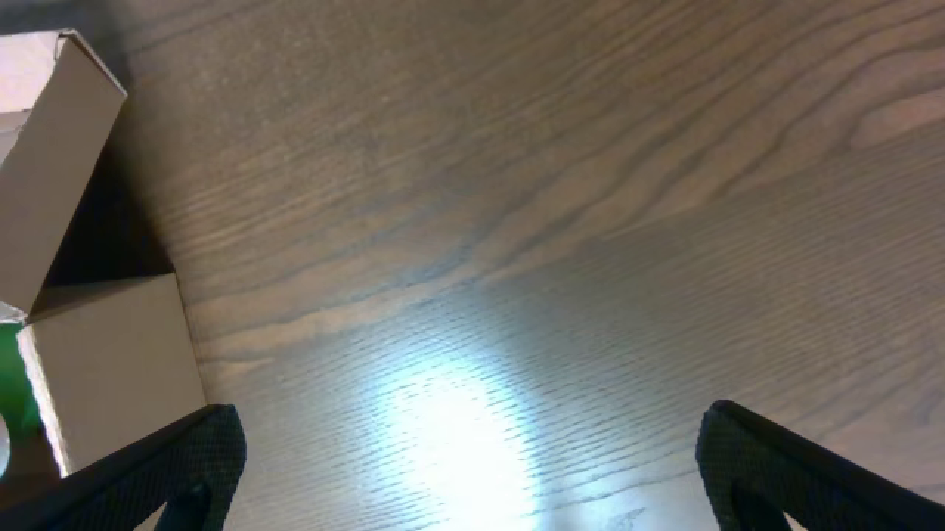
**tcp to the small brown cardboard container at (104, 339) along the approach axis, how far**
Around 127 millimeters forward.

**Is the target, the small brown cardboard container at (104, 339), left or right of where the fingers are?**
Confirmed: left.

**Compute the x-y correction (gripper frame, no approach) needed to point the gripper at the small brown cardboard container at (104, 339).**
It's 183 millimeters left and 62 millimeters down in the gripper's frame.

